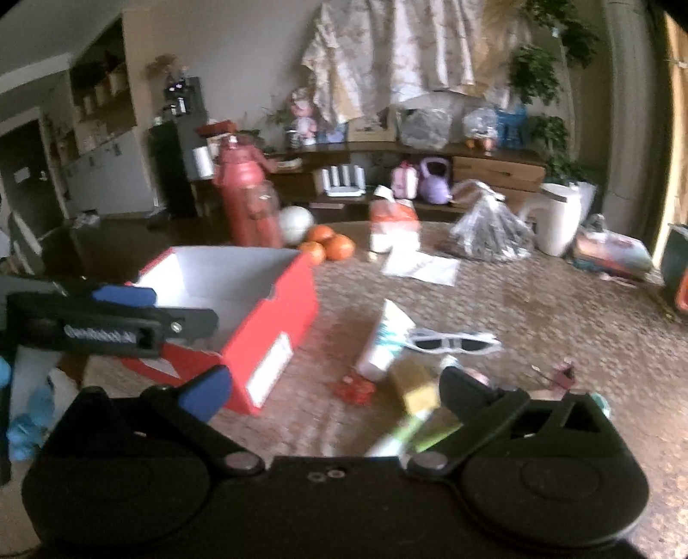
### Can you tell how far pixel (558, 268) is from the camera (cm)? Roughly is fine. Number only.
52

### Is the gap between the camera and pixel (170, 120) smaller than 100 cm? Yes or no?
No

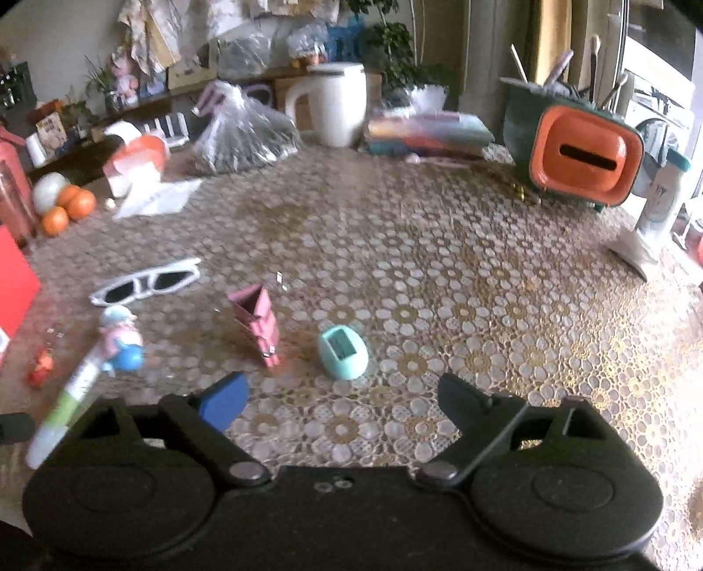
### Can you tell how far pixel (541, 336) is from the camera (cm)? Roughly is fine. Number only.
23

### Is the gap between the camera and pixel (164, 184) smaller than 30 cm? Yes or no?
No

